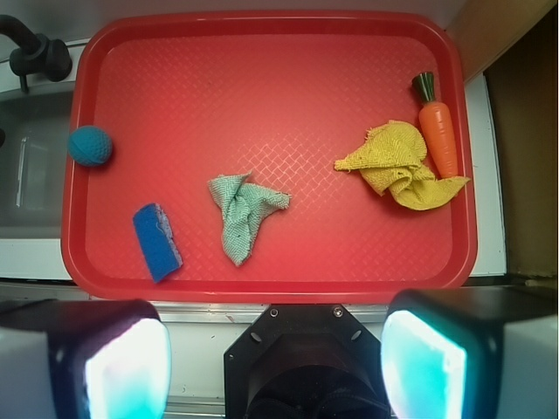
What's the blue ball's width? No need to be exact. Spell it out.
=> forty-four millimetres
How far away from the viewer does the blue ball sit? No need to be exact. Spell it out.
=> two hundred eighty-nine millimetres
